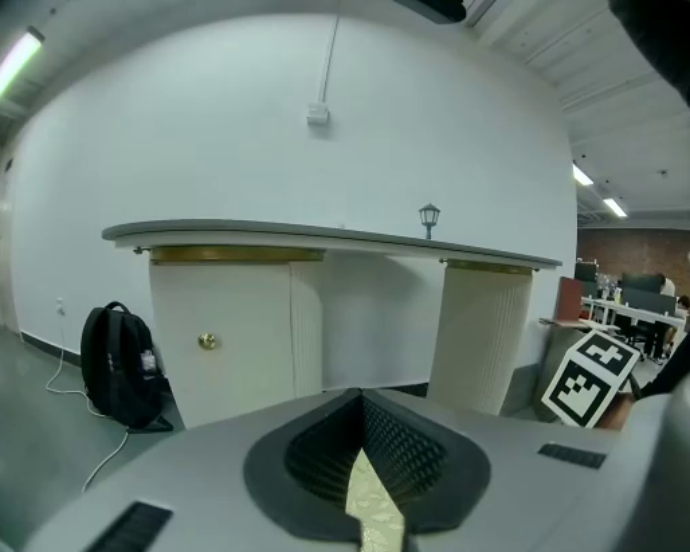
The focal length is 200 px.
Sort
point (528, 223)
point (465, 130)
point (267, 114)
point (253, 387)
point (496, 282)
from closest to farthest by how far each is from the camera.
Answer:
point (253, 387)
point (496, 282)
point (267, 114)
point (465, 130)
point (528, 223)

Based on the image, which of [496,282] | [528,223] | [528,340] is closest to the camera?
[496,282]

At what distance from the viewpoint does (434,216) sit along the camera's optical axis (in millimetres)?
704

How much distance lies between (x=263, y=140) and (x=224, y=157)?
180 mm

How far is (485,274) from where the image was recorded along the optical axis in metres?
0.46

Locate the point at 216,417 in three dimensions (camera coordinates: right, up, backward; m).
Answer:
(-0.240, -0.252, -0.292)

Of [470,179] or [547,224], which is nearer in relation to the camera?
[470,179]

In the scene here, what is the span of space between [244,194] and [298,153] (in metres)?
0.27

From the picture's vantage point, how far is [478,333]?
18.91 inches

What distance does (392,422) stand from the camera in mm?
73

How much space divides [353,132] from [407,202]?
1.268 feet

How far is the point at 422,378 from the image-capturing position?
92.1cm

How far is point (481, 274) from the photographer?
46.8 centimetres

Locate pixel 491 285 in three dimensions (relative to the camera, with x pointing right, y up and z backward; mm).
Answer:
(383, -21, -450)

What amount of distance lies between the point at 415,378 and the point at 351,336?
421 mm

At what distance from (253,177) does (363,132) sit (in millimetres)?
504

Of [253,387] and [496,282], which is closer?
[253,387]

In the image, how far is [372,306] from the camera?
859 millimetres

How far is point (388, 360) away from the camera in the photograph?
2.925 feet

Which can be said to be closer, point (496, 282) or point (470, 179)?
point (496, 282)

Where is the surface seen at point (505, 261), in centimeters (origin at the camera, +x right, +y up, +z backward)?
(35.2, 3.7, -36.9)

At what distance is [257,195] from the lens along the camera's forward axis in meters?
0.78

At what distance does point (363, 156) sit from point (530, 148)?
44.97 inches
